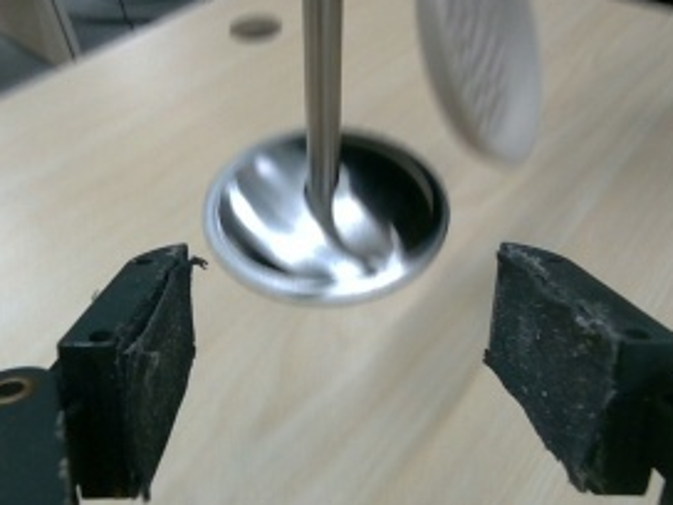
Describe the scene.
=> A shiny, round metal object sits on a light wood-look surface, with a thin metal rod rising from it. A pale, rounded object with a textured face hangs at the upper right. Two dark, worn gripper fingers reach in from the lower left and right.
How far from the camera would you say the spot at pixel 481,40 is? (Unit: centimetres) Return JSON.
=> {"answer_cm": 21.3}
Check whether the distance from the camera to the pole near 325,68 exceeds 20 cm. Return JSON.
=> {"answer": true}
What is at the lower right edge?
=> It is a dark, worn gripper finger.
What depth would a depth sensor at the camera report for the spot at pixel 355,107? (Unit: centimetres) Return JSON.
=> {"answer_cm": 39.7}
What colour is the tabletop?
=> Light tan
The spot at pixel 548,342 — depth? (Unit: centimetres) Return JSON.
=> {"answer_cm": 8.5}
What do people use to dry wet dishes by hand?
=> A dish towel
